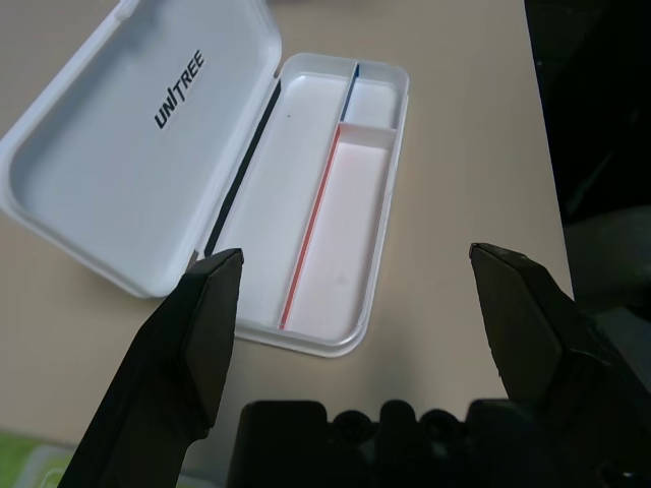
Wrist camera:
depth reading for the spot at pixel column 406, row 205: 23.1cm
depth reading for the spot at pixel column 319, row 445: 5.8cm
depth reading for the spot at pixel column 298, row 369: 18.1cm
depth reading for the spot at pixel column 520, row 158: 25.4cm
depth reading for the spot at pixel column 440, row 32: 32.2cm
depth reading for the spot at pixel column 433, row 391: 17.7cm
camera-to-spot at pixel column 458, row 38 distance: 31.9cm
